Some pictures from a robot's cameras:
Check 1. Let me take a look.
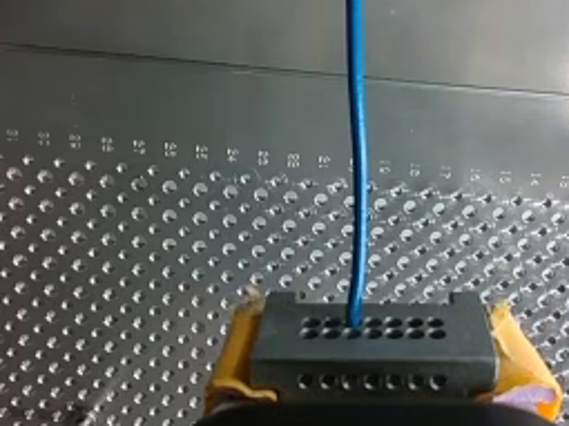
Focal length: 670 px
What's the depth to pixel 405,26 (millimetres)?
411

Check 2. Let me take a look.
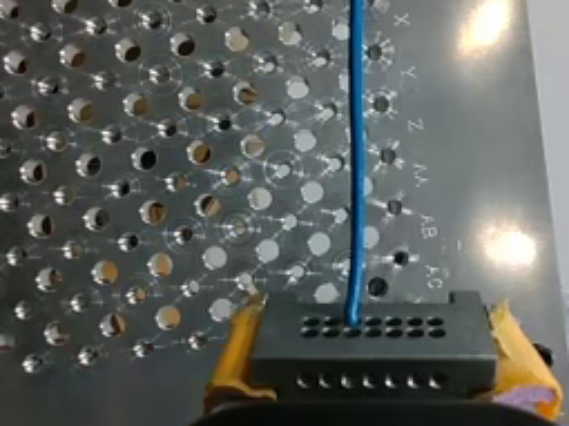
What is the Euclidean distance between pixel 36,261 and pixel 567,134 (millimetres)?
215

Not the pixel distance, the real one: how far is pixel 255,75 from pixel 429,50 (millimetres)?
67

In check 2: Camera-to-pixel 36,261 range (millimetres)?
259

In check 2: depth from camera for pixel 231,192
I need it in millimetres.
257

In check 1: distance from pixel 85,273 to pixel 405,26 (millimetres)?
269

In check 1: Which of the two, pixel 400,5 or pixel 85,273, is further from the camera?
pixel 85,273

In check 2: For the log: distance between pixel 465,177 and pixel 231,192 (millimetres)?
90

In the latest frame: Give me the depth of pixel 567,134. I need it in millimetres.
272

